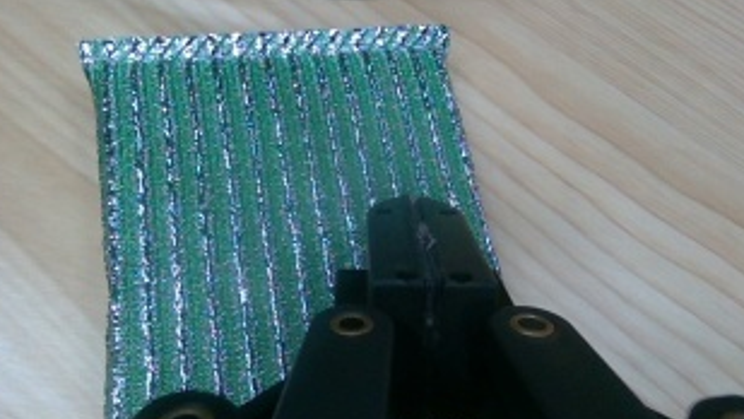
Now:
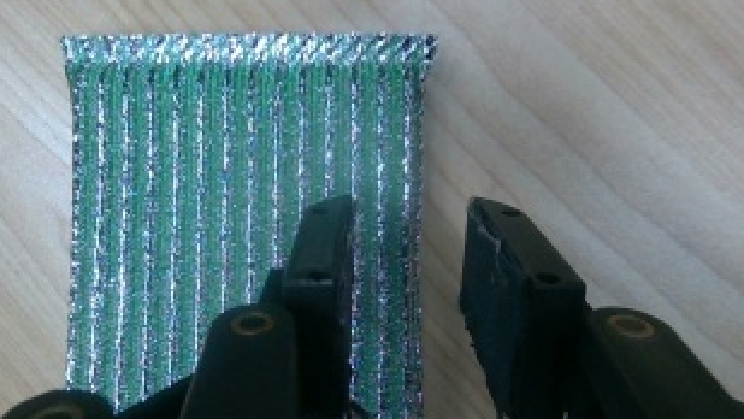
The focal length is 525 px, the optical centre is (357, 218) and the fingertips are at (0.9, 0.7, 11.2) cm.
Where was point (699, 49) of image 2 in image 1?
[691, 69]
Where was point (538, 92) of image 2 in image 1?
[581, 109]
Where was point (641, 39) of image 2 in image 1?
[646, 64]
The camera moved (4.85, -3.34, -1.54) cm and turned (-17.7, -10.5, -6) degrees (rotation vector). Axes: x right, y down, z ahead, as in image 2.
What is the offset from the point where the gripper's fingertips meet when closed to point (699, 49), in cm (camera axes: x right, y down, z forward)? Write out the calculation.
Match in image 1: (691, 69)
Lens distortion: small
Without the rotation = (691, 69) rotated by (17.7, 10.5, 6) degrees = (948, -119)
Disparity in x = 948 - 699 = 249 px
Pixels from centre = 948 - 357 = 591 px
Depth = (focal length × move right - pixels from centre × move ahead) / disparity = (525 × 4.85 - 591 × (-1.54)) / 249 = (2546.25 - (-910.14)) / 249 = 3456.39 / 249 = 13.9 cm
Right of the camera = (x - centre x) × depth / focal length = (699 - 357) × 13.9 / 525 = 9.1 cm
Down from the camera = (y - centre y) × depth / focal length = (49 - 218) × 13.9 / 525 = -4.5 cm
From the fingertips = (right, down, depth) - fingertips = (9.1, -4.5, 13.9) - (0.9, 0.7, 11.2) = (8.2, -5.2, 2.7) cm
Between the fingers? no
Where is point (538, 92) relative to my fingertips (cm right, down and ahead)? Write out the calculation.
Match in image 1: (581, 109)
Lens distortion: small
Without the rotation = (581, 109) rotated by (17.7, 10.5, 6) degrees = (768, -66)
Disparity in x = 768 - 538 = 230 px
Pixels from centre = 768 - 357 = 411 px
Depth = (focal length × move right - pixels from centre × move ahead) / disparity = (525 × 4.85 - 411 × (-1.54)) / 230 = (2546.25 - (-632.94)) / 230 = 3179.19 / 230 = 13.8 cm
Right of the camera = (x - centre x) × depth / focal length = (538 - 357) × 13.8 / 525 = 4.8 cm
Down from the camera = (y - centre y) × depth / focal length = (92 - 218) × 13.8 / 525 = -3.3 cm
From the fingertips = (right, down, depth) - fingertips = (4.8, -3.3, 13.8) - (0.9, 0.7, 11.2) = (3.9, -4.0, 2.6) cm
Between the fingers? no
